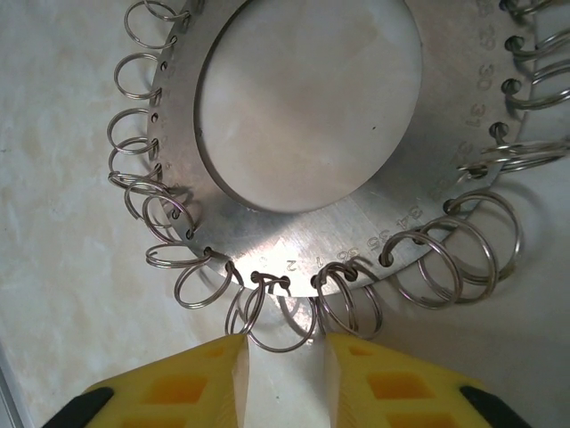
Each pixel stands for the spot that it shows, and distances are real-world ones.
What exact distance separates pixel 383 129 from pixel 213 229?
0.233ft

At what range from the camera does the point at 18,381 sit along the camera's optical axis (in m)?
0.192

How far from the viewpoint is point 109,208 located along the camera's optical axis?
0.545 feet

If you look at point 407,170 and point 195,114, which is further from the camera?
point 195,114

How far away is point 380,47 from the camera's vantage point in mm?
109

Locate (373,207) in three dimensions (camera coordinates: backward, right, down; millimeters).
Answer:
(-106, 27, -3)

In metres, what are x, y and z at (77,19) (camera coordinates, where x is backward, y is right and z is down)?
(-0.193, -0.116, -0.111)

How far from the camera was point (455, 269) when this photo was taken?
9.3 cm

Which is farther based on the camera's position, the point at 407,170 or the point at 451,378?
the point at 407,170

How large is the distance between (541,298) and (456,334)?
22 mm

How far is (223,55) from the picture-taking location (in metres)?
0.140

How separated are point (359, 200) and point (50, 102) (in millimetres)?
192

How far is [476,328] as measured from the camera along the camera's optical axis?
0.091 metres

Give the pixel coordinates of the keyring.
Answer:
[259, 302]

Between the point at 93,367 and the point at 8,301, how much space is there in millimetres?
87

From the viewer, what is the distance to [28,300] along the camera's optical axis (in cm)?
19.3

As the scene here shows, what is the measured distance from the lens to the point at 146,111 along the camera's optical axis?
15.9 centimetres

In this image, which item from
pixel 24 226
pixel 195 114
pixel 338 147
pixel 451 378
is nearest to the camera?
pixel 451 378
